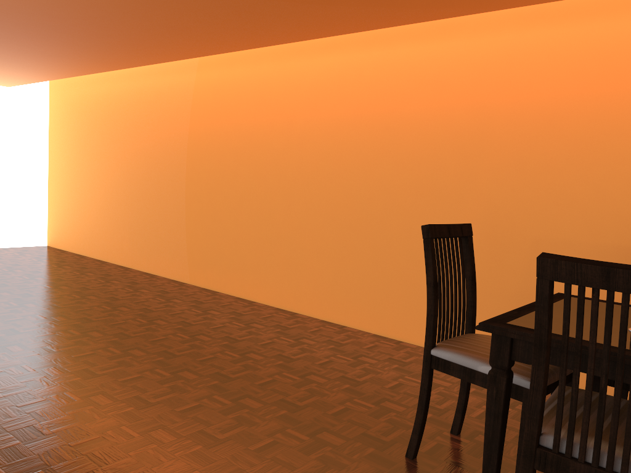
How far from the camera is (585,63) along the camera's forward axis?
2.57 metres

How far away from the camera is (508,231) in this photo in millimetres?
2833

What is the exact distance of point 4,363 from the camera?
2518 millimetres

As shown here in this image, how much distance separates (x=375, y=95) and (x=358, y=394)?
1.81 m

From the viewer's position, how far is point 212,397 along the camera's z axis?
2271 millimetres

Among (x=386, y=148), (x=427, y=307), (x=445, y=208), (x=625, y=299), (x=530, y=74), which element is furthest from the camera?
(x=386, y=148)

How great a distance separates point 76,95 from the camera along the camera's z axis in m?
5.70

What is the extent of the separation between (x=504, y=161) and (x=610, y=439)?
195cm

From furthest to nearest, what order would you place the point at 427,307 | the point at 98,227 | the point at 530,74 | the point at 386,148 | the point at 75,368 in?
the point at 98,227, the point at 386,148, the point at 530,74, the point at 75,368, the point at 427,307

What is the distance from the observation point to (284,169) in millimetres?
3832

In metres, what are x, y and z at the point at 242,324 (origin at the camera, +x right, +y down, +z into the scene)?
(-0.46, 0.55, 3.43)

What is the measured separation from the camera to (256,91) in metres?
3.99

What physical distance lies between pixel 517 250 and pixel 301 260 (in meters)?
1.49

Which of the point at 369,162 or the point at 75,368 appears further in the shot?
the point at 369,162

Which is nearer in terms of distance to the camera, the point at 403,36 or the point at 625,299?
the point at 625,299

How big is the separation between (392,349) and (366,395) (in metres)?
0.73

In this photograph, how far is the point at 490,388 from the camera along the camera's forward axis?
146 cm

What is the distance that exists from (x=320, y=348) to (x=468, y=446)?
3.91ft

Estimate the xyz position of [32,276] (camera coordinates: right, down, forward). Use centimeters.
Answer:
(-233, 33, 452)

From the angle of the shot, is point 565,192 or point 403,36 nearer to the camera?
point 565,192

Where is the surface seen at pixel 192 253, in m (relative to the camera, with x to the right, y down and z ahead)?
(-1.02, 0.14, 4.54)

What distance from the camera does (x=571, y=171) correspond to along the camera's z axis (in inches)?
103

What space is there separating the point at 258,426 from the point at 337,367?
2.52ft
